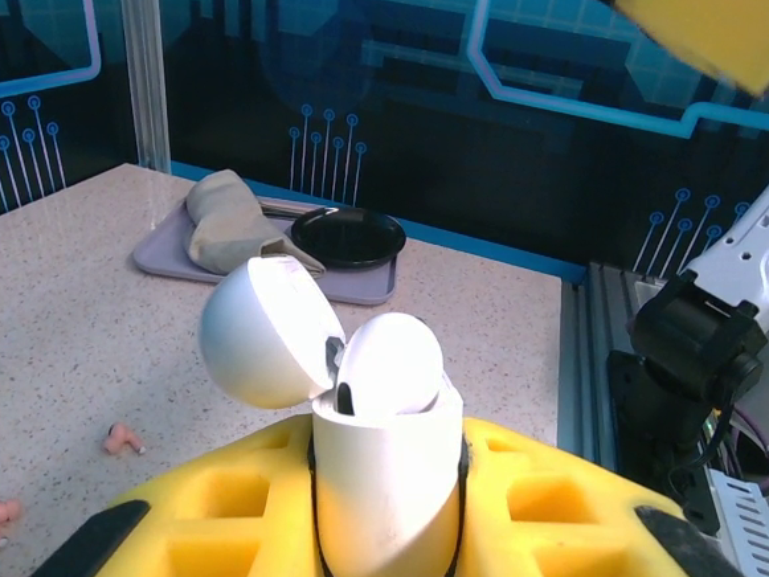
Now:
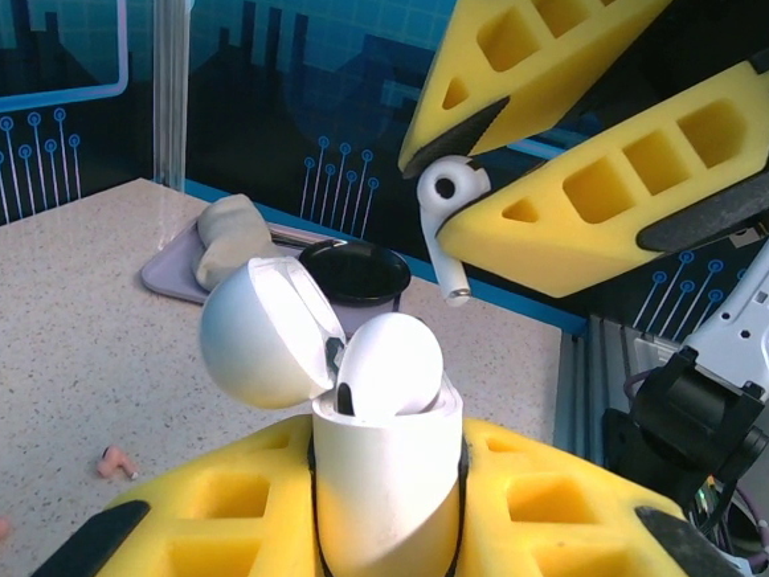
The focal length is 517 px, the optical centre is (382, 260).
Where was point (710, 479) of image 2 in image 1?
[715, 410]
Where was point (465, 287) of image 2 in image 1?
moved
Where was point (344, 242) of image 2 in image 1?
[336, 210]
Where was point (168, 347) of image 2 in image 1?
[166, 325]
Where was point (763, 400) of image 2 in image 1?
[758, 322]
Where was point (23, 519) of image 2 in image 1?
[34, 499]
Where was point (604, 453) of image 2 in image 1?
[609, 394]
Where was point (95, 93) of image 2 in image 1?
[69, 78]
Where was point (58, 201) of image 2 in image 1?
[43, 192]
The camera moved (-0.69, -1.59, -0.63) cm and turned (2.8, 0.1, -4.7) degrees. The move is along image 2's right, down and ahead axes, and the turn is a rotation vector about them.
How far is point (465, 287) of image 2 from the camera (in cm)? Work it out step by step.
In image 1: it moved, so can't triangulate
Depth ≈ 10.4 cm
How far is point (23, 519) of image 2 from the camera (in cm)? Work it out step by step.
In image 1: (34, 499)
Lens distortion: small
Without the rotation = (34, 499) rotated by (-2.8, -0.1, 4.7) degrees = (5, 500)
Disparity in y = 500 - 519 = -19 px
Pixels from centre = 500 - 260 = 240 px
Depth = (focal length × move down - pixels from centre × move ahead) / disparity = (517 × (-1.59) - 240 × (-0.63)) / (-19) = (-822.03 - (-151.2)) / (-19) = -670.83 / (-19) = 35.3 cm
